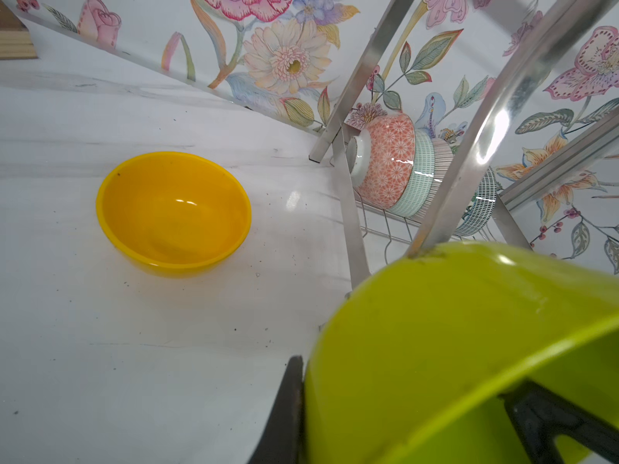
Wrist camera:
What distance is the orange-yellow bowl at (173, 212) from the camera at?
About 251 millimeters.
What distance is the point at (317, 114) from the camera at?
About 498 millimeters.
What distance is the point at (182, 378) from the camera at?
About 201 millimeters.
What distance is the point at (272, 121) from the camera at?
About 438 millimeters.
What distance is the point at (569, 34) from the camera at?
About 122 millimeters.
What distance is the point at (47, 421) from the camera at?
About 161 millimeters.
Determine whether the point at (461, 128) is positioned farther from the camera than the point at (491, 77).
Yep.
